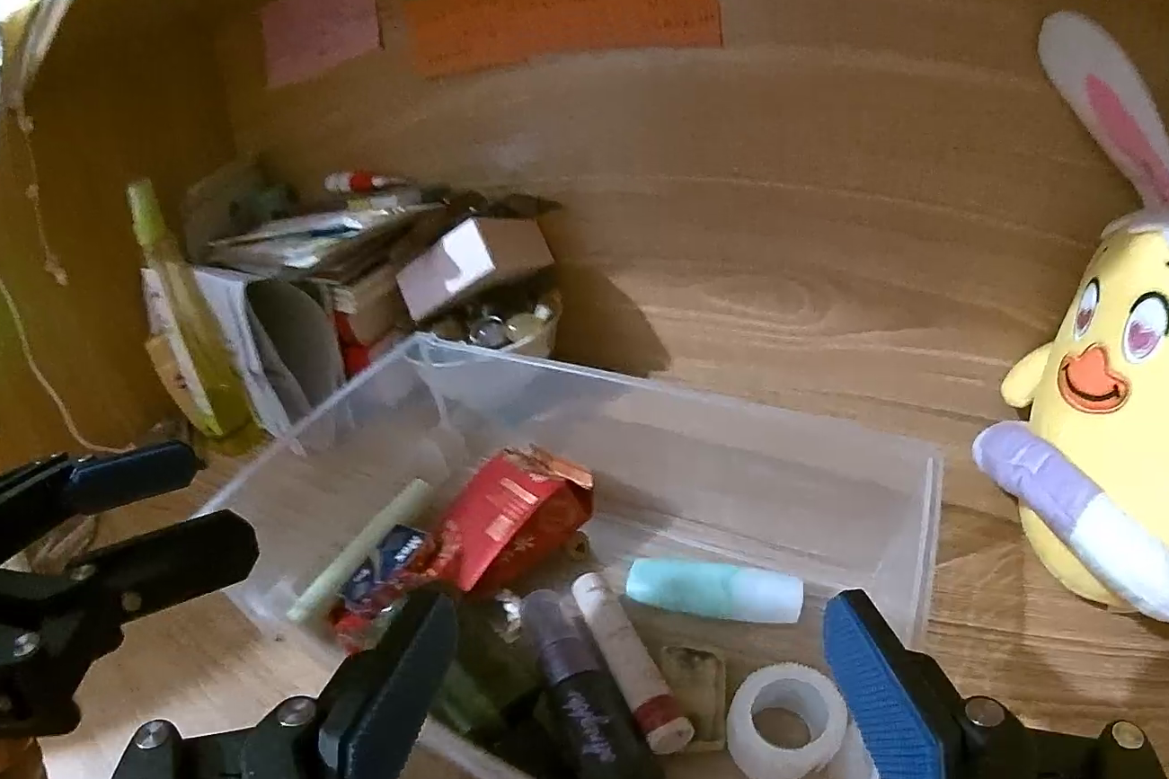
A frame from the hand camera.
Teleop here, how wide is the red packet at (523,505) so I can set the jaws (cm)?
That'd be about 7.0 cm.
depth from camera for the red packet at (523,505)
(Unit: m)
0.231 m or so.
